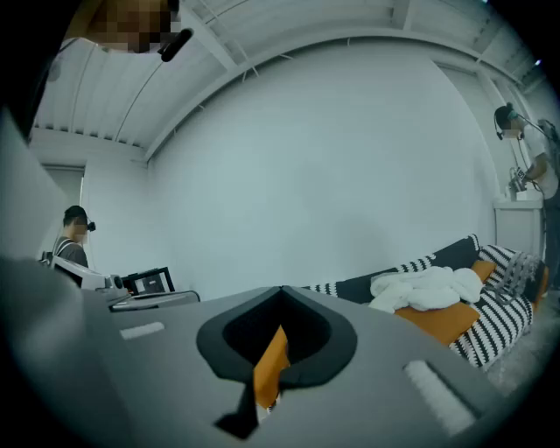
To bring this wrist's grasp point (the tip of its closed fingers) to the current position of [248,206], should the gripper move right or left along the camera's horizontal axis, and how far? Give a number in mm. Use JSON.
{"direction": "left", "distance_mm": 259}

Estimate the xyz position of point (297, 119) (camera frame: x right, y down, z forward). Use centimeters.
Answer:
(11.0, -77.5, 84.3)

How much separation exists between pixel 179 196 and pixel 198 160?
49.5 centimetres

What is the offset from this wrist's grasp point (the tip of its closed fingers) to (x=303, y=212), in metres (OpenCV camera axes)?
(0.146, -0.125, 0.765)

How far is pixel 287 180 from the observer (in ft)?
2.94

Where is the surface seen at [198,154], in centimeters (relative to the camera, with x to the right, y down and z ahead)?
(-91.4, -74.7, 121.1)

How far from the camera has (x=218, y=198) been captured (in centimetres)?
111.5

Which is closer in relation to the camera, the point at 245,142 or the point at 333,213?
the point at 333,213

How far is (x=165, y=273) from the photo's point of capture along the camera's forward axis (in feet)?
3.41

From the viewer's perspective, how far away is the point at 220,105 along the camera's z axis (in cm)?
110.1

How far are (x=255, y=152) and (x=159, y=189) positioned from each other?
173.5cm

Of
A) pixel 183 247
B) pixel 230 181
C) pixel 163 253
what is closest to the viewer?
pixel 230 181

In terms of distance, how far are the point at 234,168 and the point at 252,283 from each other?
97.7 centimetres

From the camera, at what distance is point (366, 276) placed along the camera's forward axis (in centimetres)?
73.8

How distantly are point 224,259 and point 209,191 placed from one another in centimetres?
65.5

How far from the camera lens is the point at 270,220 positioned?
953 millimetres

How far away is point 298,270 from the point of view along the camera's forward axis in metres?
0.90

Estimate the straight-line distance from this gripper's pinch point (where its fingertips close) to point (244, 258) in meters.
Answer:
1.02

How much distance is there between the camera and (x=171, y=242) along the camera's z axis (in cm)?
147.0

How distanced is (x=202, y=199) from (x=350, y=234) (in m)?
1.32

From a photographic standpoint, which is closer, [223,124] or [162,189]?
[223,124]

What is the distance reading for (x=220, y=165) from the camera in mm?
1099

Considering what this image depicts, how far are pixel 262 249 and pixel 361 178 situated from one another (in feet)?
2.76

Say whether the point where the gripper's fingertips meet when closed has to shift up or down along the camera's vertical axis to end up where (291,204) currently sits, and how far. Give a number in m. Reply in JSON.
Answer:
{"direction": "up", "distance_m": 0.180}

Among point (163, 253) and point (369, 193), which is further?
point (163, 253)

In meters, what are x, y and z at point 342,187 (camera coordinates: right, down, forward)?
(0.377, -0.222, 0.776)

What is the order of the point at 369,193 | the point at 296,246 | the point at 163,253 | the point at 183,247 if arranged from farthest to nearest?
1. the point at 163,253
2. the point at 183,247
3. the point at 296,246
4. the point at 369,193
